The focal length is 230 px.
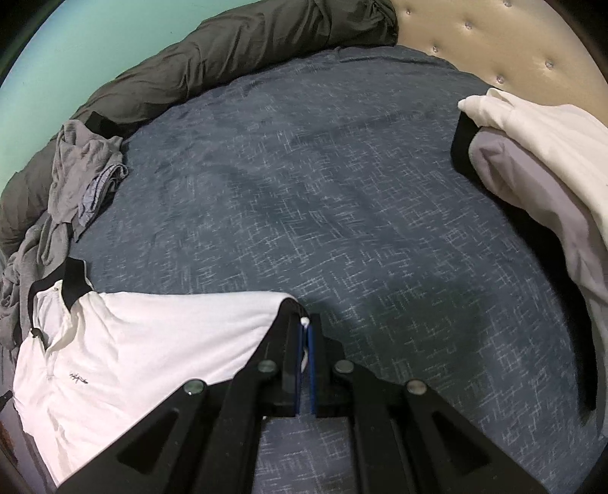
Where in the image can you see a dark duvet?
(190, 68)

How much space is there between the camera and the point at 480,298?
0.140 m

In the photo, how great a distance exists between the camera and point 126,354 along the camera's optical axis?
0.499 feet

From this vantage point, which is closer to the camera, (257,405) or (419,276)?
(257,405)

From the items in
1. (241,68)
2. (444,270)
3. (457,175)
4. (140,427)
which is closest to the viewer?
(140,427)

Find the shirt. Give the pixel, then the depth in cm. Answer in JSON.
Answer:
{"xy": [152, 334], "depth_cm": 15.4}

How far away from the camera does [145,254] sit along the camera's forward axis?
0.233 m

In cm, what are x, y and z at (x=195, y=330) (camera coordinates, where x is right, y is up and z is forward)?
(-7.6, -4.9, 14.7)

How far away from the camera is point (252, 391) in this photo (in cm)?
6.2

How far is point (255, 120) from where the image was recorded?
12.45 inches

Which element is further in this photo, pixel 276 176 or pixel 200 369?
pixel 276 176

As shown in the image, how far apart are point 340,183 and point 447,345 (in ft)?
0.565

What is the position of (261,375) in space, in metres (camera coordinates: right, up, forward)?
(-0.014, -0.038, 0.069)

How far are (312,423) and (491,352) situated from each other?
138mm

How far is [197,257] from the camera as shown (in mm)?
214

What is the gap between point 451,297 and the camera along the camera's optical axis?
0.147 metres

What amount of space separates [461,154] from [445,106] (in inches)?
5.68

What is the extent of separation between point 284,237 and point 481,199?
7.87 inches

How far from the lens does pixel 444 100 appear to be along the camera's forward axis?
255mm

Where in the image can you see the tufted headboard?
(494,38)
